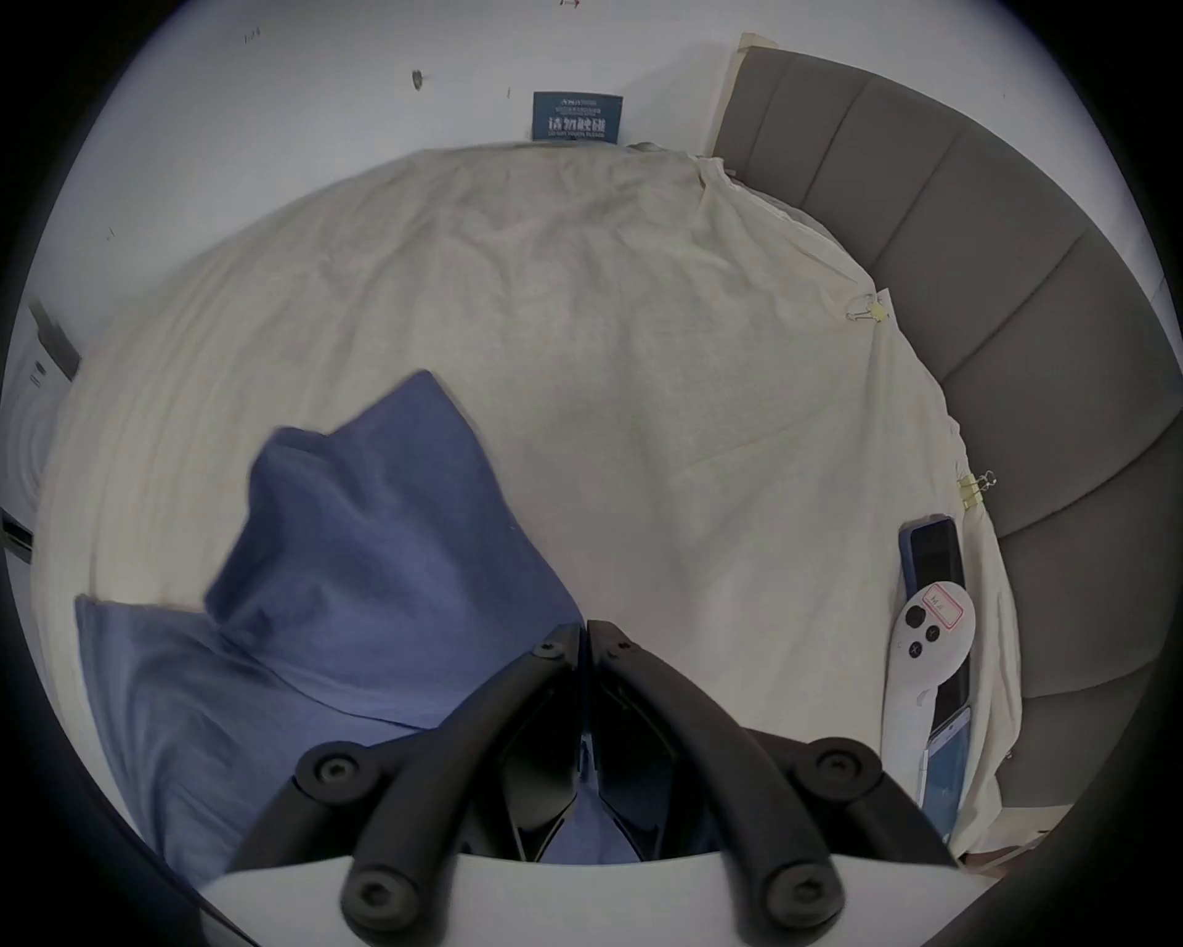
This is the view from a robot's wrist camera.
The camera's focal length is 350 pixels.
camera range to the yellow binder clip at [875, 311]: 25.1 cm
